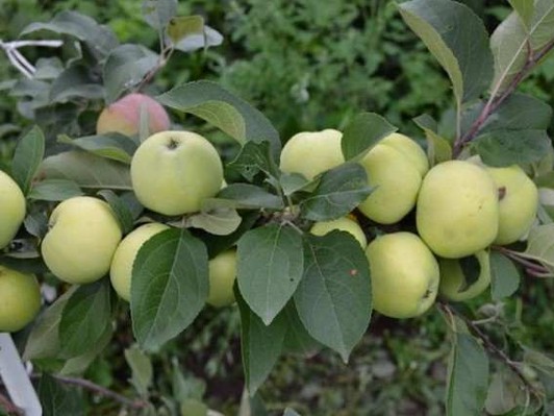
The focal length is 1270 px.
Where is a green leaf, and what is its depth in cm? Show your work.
Pixel: (334, 291)
Edges: (331, 233), (343, 360)
Size in the image = √((343 − 331)² + (360 − 233)²) = 128 px
True size ≈ 8.6 cm
Depth = focal length × true size / size in the image = 1270 × 8.6 / 128 = 85.3 cm
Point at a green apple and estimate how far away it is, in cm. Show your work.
Pixel: (457, 209)
Edges: (455, 258), (459, 161)
Size in the image = √((459 − 455)² + (258 − 161)²) = 97 px
True size ≈ 6.8 cm
Depth = focal length × true size / size in the image = 1270 × 6.8 / 97 = 89.0 cm
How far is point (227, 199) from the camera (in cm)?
87.3
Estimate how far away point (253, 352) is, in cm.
89.1
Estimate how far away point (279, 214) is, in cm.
90.2
